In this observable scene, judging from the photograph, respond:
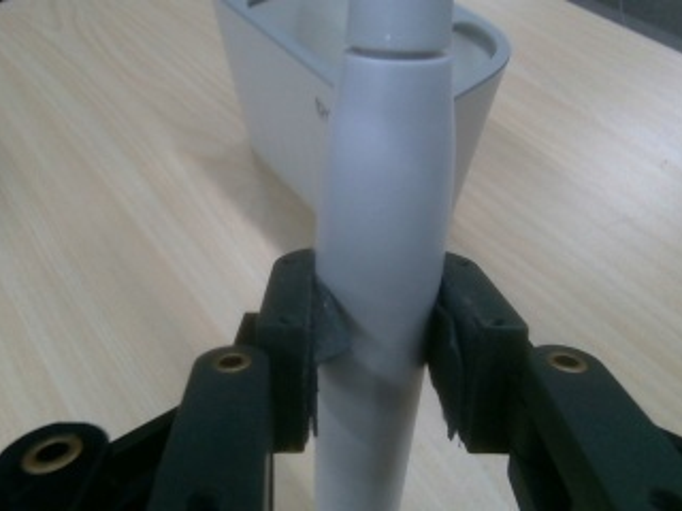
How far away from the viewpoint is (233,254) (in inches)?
10.66

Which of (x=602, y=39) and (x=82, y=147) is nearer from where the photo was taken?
(x=82, y=147)

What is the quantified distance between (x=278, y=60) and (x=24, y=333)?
0.646 ft

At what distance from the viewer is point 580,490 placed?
2.06 inches

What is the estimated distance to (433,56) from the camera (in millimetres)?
72

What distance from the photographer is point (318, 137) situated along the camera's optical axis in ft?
0.700

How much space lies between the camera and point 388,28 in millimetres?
70

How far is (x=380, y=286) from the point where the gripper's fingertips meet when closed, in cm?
2.9

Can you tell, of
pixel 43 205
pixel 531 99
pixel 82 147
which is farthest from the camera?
pixel 531 99

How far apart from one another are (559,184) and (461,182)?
0.305ft

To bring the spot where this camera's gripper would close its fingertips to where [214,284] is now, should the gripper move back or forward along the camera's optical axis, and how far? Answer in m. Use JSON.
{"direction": "forward", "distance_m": 0.148}

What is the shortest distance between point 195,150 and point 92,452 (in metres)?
0.284

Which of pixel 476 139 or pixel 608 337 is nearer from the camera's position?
pixel 476 139

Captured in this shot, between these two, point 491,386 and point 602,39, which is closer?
point 491,386

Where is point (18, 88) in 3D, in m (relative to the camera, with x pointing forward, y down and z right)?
(0.350, -0.130, -0.251)

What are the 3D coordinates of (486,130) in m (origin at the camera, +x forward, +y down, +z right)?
(0.322, -0.086, 0.100)

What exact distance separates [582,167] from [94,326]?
311mm

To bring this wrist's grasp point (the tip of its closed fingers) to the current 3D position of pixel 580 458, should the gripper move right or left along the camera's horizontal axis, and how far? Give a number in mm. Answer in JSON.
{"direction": "right", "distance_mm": 22}

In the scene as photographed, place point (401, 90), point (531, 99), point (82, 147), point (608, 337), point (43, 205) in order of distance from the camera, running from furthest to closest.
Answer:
point (531, 99) > point (82, 147) > point (43, 205) > point (608, 337) > point (401, 90)

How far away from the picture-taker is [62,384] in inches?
9.05

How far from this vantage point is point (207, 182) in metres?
0.300

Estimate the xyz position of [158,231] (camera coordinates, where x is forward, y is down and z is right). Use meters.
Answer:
(0.279, -0.015, -0.111)

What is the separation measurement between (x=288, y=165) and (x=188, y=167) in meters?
0.081

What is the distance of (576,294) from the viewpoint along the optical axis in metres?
0.257

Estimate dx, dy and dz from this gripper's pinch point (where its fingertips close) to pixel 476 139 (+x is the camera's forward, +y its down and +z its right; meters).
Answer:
(0.103, -0.060, 0.057)

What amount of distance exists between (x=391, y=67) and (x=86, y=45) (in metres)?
0.406

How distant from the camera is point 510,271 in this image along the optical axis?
26.4 centimetres
